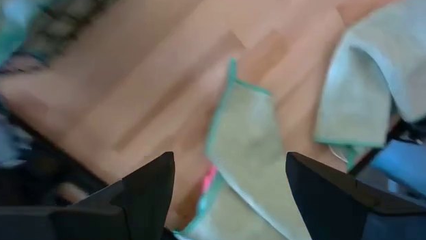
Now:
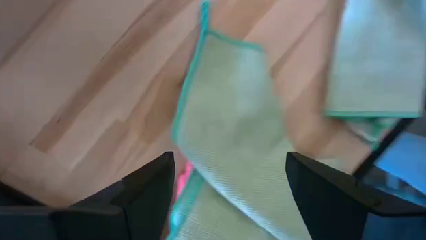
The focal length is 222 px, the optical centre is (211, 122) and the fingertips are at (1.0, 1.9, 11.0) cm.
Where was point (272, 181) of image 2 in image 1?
[272, 186]
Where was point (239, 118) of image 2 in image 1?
[251, 139]
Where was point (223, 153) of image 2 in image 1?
[239, 162]
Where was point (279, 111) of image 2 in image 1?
[280, 136]
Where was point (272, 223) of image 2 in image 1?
[269, 214]
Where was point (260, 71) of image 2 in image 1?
[268, 108]
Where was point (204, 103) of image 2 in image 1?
[228, 128]
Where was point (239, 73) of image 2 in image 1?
[253, 108]
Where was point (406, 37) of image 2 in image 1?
[372, 91]
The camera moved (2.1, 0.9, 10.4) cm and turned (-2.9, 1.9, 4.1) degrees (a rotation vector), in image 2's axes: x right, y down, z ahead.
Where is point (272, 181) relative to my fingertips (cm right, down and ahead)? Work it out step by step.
Same point in image 1: (272, 186)
Lens distortion: small, but there's too little parallax to triangulate reliably
Depth ~ 23.7 cm
Right of the camera = (x - centre x) * depth / focal length = (272 - 211) * 23.7 / 222 = 6.5 cm
Down from the camera = (y - centre y) * depth / focal length = (181 - 122) * 23.7 / 222 = 6.3 cm
From the fingertips = (right, down, depth) - fingertips = (6.5, 6.3, 23.7) - (1.0, 1.9, 11.0) = (5.5, 4.4, 12.7) cm
Between the fingers? no
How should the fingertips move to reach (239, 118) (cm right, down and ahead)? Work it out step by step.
Same point in image 1: (251, 139)
Lens distortion: small
Without the rotation = (251, 139) rotated by (2.9, -1.9, -4.1) degrees = (244, 125)
Parallax in y = 125 - 118 = 7 px, too small to triangulate
Depth ~ 22.8 cm
Right of the camera = (x - centre x) * depth / focal length = (239 - 211) * 22.8 / 222 = 2.9 cm
Down from the camera = (y - centre y) * depth / focal length = (118 - 122) * 22.8 / 222 = -0.4 cm
From the fingertips = (right, down, depth) - fingertips = (2.9, -0.4, 22.8) - (1.0, 1.9, 11.0) = (1.9, -2.3, 11.8) cm
Between the fingers? no
